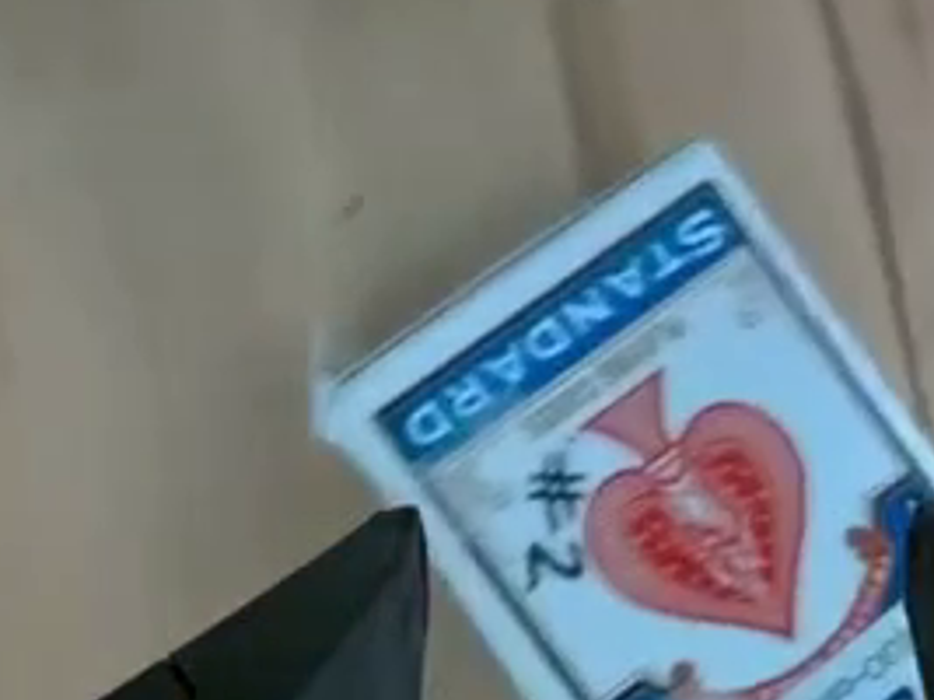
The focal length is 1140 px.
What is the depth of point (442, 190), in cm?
17.7
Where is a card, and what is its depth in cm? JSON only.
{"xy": [645, 439], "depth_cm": 16.5}
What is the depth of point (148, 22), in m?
0.177
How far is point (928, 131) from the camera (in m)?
0.185
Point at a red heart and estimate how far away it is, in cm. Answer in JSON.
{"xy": [701, 512], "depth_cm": 16.4}
